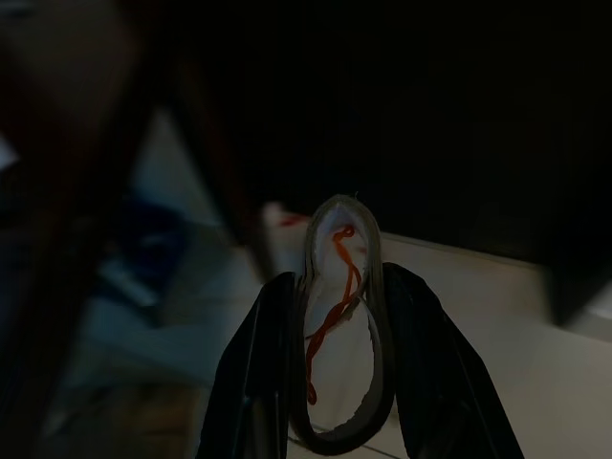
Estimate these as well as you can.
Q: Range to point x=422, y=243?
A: 1012 millimetres
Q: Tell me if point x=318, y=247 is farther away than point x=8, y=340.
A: No
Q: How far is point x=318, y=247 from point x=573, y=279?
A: 916 millimetres
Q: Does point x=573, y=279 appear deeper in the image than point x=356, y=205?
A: Yes
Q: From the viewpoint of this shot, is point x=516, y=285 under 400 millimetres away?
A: No
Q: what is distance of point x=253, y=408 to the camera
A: 66 millimetres
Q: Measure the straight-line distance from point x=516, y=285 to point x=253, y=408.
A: 1024 millimetres
